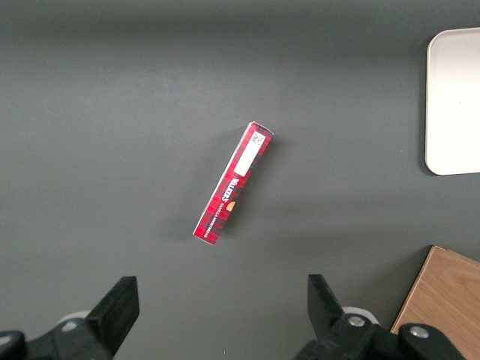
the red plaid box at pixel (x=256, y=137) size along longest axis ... 8.5 inches
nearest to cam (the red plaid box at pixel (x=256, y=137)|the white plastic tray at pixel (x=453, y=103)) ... The red plaid box
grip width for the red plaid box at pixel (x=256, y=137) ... 1.5 inches
